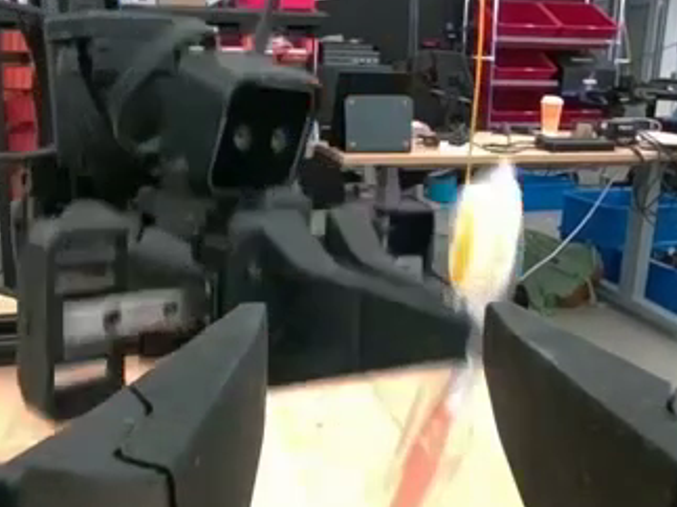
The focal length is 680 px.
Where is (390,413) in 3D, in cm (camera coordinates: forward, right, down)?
(52.5, 3.9, 12.1)

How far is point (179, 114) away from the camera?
10.08 inches

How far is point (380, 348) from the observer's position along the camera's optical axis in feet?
0.668

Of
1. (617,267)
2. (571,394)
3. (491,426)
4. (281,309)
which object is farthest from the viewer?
(617,267)

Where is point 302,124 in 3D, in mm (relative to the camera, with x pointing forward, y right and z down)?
(262, -14, -51)

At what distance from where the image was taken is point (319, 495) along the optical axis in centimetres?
42.9

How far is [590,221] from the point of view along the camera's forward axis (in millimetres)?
3122

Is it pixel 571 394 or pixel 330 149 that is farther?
pixel 330 149

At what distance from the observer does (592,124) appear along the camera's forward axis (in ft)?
9.140

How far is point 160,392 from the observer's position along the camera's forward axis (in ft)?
0.240

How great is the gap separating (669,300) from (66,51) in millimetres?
3039

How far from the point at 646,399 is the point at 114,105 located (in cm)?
24.3

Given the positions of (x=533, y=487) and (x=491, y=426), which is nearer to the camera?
(x=533, y=487)

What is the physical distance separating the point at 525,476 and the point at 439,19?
200.00 inches

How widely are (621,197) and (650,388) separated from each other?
316.9 centimetres

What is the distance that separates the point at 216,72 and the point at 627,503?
21.2cm

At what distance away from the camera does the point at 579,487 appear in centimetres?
7.8

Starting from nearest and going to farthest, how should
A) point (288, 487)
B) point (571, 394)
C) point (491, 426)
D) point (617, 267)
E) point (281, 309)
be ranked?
point (571, 394)
point (281, 309)
point (288, 487)
point (491, 426)
point (617, 267)

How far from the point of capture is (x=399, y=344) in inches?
7.92

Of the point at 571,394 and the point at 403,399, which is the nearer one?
the point at 571,394

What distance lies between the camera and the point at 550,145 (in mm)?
2492

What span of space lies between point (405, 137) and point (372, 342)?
2.094 metres

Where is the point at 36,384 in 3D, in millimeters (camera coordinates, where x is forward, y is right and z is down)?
(184, -83, 36)
